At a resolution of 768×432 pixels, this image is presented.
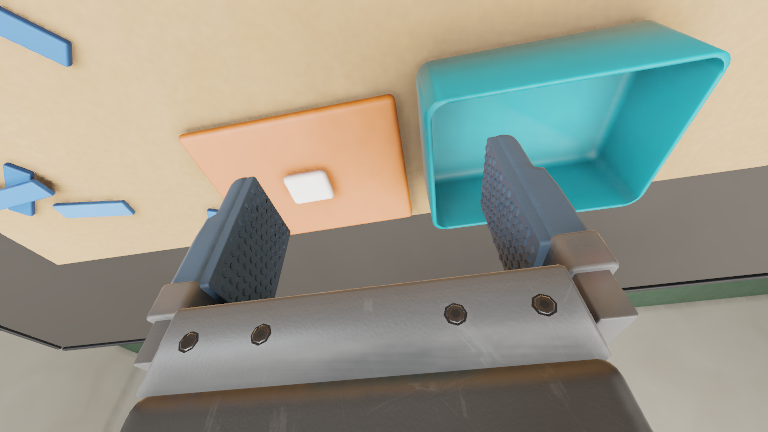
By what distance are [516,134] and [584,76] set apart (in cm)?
8.1

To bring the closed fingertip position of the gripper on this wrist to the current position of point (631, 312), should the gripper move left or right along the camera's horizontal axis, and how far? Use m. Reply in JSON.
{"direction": "right", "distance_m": 0.057}

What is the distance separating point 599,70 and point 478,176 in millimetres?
113

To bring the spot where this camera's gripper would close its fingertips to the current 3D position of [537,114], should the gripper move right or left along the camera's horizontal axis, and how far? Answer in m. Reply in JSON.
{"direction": "right", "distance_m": 0.112}

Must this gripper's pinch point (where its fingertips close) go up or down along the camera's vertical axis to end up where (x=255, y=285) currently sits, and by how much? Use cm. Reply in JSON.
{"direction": "down", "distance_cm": 3.8}

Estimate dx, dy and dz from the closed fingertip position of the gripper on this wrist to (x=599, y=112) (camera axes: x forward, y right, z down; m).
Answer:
(0.074, 0.156, -0.062)

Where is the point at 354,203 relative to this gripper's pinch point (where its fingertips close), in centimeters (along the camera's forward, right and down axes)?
(12.1, -2.1, 0.0)

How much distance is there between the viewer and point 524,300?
0.060 m

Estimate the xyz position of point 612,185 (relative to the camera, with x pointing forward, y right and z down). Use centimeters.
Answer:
(21.1, 16.6, -2.2)

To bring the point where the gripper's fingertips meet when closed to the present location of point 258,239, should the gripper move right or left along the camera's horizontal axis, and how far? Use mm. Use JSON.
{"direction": "left", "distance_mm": 46}

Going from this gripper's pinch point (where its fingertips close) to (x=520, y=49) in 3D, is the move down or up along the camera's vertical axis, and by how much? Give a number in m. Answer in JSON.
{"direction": "up", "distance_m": 0.083}

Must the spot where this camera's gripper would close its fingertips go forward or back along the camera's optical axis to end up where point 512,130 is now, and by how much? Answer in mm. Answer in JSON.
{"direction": "forward", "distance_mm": 83}

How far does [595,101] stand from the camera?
0.199 meters

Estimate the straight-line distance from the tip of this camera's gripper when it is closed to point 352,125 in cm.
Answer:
8.8

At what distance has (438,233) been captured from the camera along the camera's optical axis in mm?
319

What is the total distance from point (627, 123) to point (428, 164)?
14.3 cm

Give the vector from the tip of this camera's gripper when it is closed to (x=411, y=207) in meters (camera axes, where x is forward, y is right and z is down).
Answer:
(0.132, 0.029, 0.004)

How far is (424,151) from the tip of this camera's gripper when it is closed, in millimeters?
75

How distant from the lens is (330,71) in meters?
0.182

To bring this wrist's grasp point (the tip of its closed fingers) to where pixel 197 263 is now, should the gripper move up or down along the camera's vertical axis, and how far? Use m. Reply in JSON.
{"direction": "down", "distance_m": 0.026}
